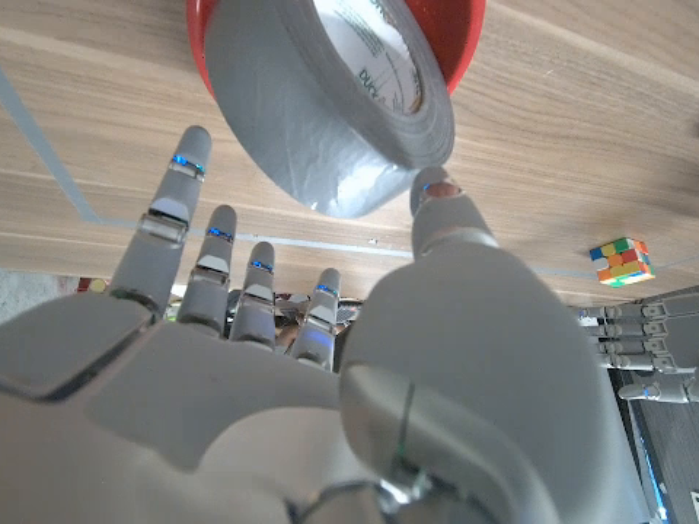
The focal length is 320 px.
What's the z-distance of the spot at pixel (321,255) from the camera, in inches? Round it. Somewhere near 23 in.
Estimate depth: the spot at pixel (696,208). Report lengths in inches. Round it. Approximately 20 in.
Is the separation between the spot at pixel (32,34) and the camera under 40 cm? Yes
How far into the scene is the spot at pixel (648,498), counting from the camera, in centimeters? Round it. 184 cm from the camera.
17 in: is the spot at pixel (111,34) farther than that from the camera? No
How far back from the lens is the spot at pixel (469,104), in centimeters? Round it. 31 cm or so.
